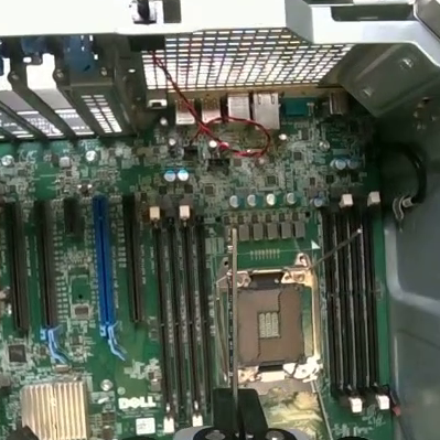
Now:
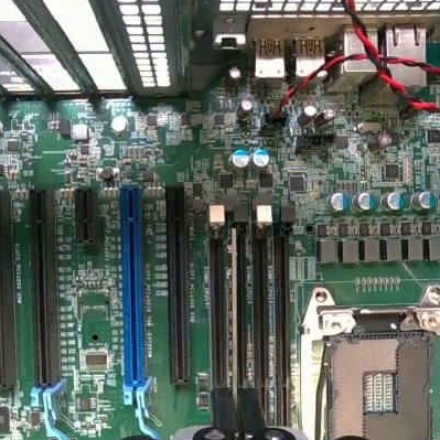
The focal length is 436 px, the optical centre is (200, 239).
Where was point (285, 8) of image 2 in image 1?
[187, 85]
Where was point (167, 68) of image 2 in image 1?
[116, 121]
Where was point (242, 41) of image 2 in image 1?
[164, 103]
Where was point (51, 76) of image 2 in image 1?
[44, 125]
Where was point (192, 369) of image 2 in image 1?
[145, 314]
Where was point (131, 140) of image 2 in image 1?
[99, 166]
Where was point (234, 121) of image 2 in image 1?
[166, 151]
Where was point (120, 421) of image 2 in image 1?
[99, 351]
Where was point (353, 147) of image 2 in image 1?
[245, 165]
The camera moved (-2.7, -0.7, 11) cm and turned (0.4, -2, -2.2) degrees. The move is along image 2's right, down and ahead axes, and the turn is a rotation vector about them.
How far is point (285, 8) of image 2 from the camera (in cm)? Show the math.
In image 1: (187, 85)
Lens distortion: small
With the camera's turn undone = (187, 85) rotated by (-0.4, 2, 2.2) degrees = (208, 88)
Parallax in y = 88 - 8 = 80 px
Pixels from centre = 88 - 239 = -151 px
Depth = (focal length × move down - pixels from centre × move ahead) / parallax = (436 × (-0.7) - (-151) × 11) / 80 = (-305.2 - (-1661)) / 80 = 1355.8 / 80 = 16.9 cm
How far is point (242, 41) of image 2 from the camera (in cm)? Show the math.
In image 1: (164, 103)
Lens distortion: small
With the camera's turn undone = (164, 103) rotated by (-0.4, 2, 2.2) degrees = (185, 106)
Parallax in y = 106 - 41 = 65 px
Pixels from centre = 106 - 239 = -133 px
Depth = (focal length × move down - pixels from centre × move ahead) / parallax = (436 × (-0.7) - (-133) × 11) / 65 = (-305.2 - (-1463)) / 65 = 1157.8 / 65 = 17.8 cm
